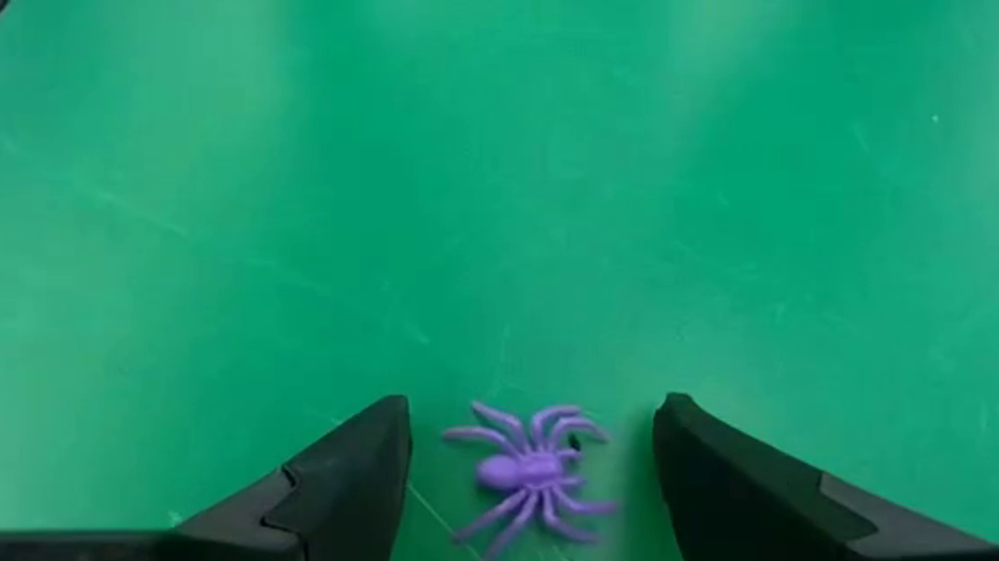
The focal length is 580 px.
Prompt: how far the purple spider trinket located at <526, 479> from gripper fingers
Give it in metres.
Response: 0.01 m

